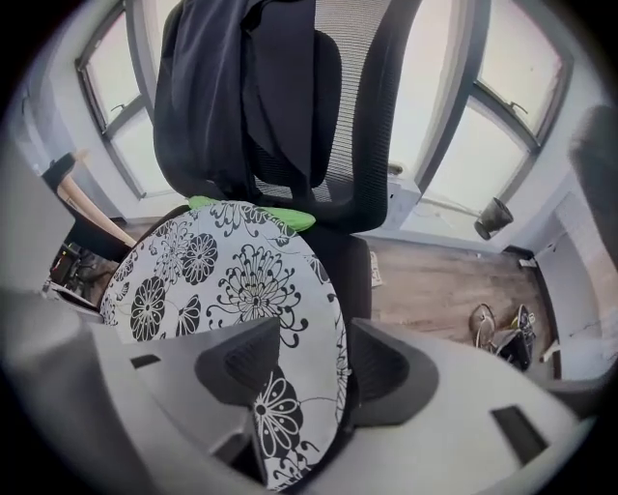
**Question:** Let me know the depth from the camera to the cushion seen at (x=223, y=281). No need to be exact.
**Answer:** The depth is 162 mm.

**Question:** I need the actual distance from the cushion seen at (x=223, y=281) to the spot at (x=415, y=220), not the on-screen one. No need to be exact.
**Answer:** The distance is about 965 mm.

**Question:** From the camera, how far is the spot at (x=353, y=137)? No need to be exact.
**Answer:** Estimated at 128 mm.

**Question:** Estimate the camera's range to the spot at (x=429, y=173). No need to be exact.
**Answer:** It's about 629 mm away.

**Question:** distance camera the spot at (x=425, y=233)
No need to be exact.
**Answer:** 708 mm from the camera.

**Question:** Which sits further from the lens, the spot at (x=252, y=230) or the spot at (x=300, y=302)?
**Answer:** The spot at (x=252, y=230) lies farther out.

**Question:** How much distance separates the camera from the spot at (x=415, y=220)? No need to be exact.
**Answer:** I'd estimate 750 mm.

